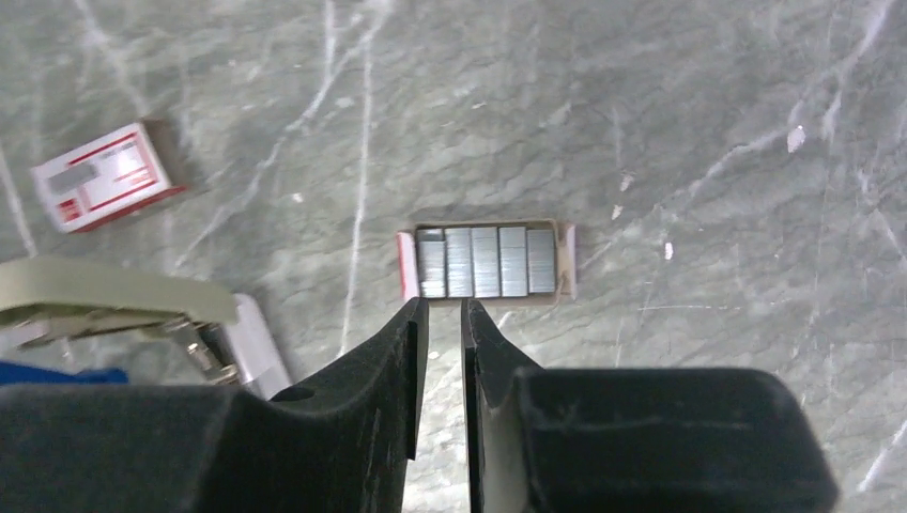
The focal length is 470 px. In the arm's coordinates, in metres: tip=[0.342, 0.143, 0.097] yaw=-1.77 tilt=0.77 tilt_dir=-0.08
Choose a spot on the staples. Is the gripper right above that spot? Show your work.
Staples: pixel (487, 262)
Where the gripper would land: (470, 275)
Offset right in the image ≈ 0.008 m
Offset up in the image ≈ 0.007 m
Image right, in the arm's axes = (cos(yaw), sin(yaw)) = (cos(-1.77), sin(-1.77)) = (-0.198, -0.980)
Image up, in the arm's axes = (-sin(yaw), cos(yaw)) = (0.980, -0.198)
Move = offset right × image right + offset up × image up = 0.008 × (-0.198, -0.980) + 0.007 × (0.980, -0.198) = (0.005, -0.009) m
Target = tip + move = (0.342, 0.143) + (0.005, -0.009) = (0.347, 0.134) m
Length of the move = √(0.005² + (-0.009)²) = 0.010 m
Lined up (within 0.02 m)? 0.010 < 0.02, so yes
